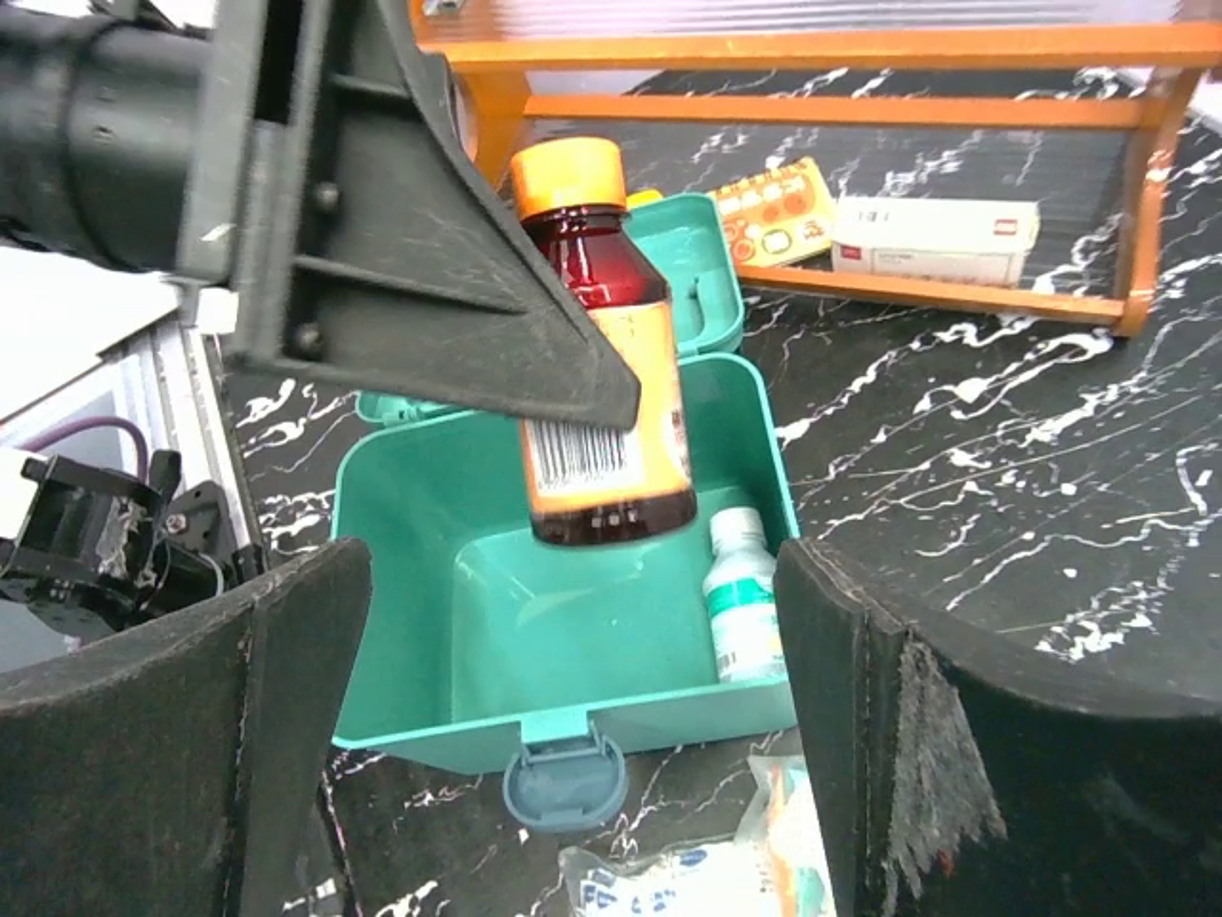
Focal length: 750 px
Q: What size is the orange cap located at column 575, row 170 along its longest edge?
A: Roughly 1 inch
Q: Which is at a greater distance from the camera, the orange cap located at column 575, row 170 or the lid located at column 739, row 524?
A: The lid
